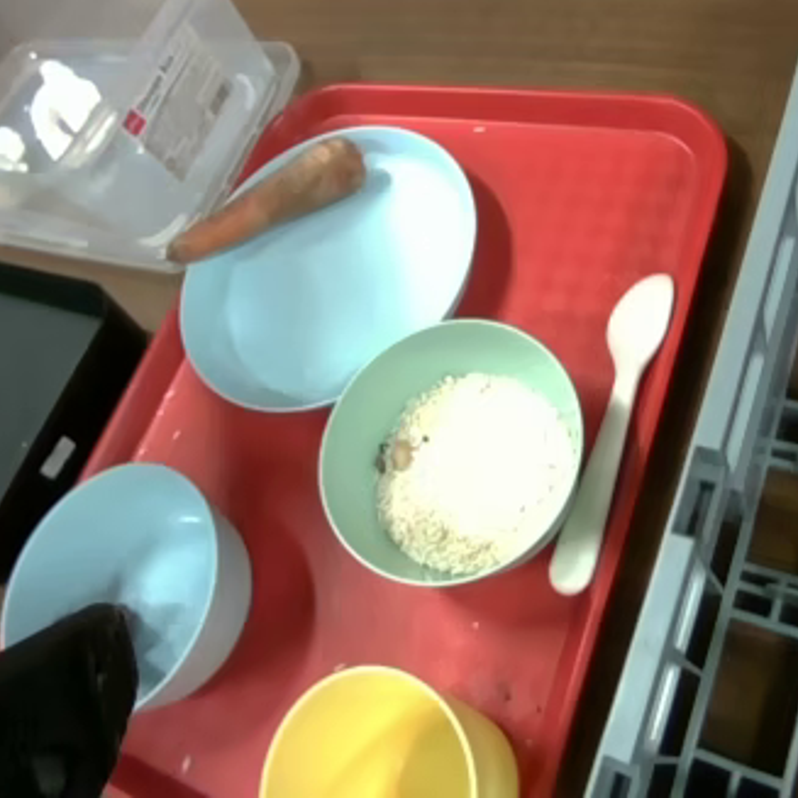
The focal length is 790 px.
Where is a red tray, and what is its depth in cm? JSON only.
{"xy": [596, 167], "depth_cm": 43.2}
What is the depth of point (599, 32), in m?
0.479
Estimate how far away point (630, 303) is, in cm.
38.3
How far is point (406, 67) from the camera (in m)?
0.518
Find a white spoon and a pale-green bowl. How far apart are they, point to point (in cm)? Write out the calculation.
White spoon: pixel (640, 320), depth ≈ 37.4 cm
Pale-green bowl: pixel (455, 347), depth ≈ 37.4 cm
Offset across the image ≈ 8.8 cm
Depth offset = 37.4 - 37.4 = 0.0 cm
Straight-line distance = √(offset across the image² + depth offset²) = √(8.8² + 0.0²) = 8.8 cm
